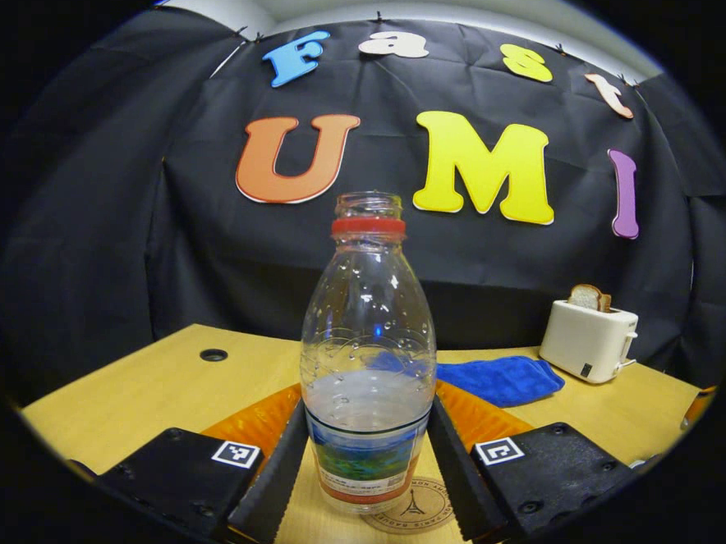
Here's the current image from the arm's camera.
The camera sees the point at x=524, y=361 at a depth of 32 centimeters.
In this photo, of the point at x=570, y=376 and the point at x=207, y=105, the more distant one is the point at x=207, y=105.
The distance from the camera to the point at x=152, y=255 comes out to 47 centimeters.
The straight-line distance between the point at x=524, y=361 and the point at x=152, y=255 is 79 centimeters.
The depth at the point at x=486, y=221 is 46 centimeters.
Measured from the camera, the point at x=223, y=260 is 49 centimeters away.
